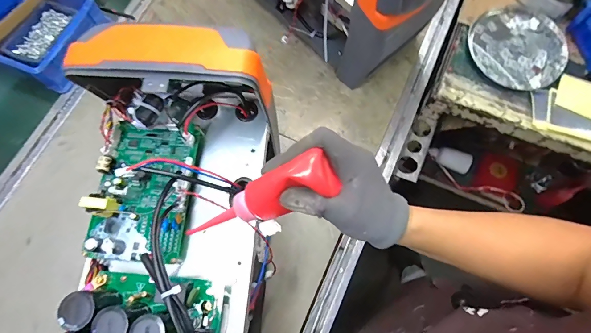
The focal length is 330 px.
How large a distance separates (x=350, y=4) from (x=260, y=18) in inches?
11.59

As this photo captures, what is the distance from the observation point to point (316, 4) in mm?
618

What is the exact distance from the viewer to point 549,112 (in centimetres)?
64.9

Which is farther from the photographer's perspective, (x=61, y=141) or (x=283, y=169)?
(x=61, y=141)

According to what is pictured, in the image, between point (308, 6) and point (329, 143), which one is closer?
point (329, 143)

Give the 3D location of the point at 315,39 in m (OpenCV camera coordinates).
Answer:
(0.042, -0.266, 0.698)

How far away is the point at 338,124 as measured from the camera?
2.186ft

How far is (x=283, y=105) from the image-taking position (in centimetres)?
68.0

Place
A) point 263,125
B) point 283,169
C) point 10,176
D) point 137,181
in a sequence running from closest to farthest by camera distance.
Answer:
point 283,169, point 137,181, point 263,125, point 10,176

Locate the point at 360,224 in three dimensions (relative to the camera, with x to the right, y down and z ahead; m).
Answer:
(0.056, 0.051, 0.289)

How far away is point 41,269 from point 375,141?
66.9 centimetres

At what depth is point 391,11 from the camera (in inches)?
18.24

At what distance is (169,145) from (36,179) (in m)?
0.417

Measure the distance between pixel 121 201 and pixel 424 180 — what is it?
894mm

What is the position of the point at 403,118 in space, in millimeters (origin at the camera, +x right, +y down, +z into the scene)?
(220, -97, 679)

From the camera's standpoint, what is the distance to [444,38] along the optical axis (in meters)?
0.733

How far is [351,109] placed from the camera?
674mm

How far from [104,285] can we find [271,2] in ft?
2.091

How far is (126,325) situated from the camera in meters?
0.295

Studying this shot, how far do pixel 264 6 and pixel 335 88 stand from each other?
0.255 m

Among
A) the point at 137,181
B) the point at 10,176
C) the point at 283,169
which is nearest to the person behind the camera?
the point at 283,169

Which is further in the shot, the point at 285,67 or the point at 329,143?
the point at 285,67

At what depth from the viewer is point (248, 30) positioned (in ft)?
2.397
